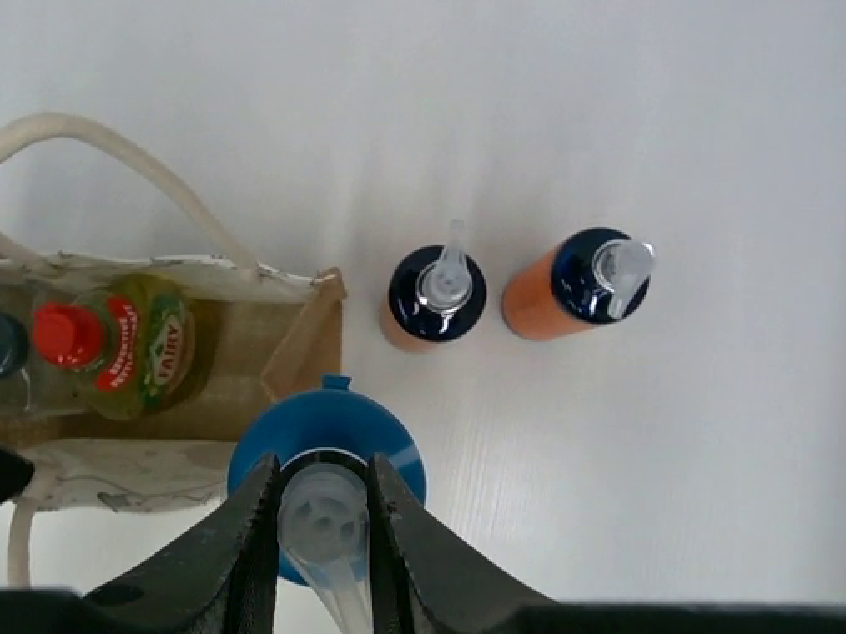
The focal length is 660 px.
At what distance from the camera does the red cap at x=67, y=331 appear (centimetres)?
It's about 30.1 cm away.
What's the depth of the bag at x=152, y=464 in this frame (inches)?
Roughly 16.0 in from the viewpoint.
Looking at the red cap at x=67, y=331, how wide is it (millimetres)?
My estimate is 34 mm.
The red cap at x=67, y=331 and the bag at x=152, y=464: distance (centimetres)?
Around 13.0 cm.
